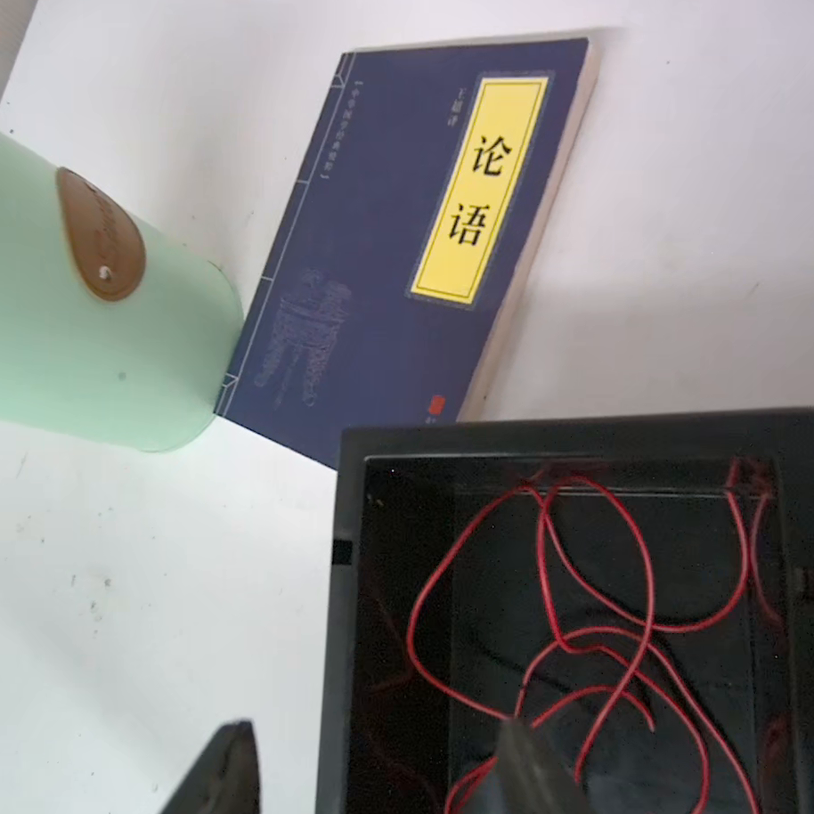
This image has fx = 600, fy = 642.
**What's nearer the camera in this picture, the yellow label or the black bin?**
the black bin

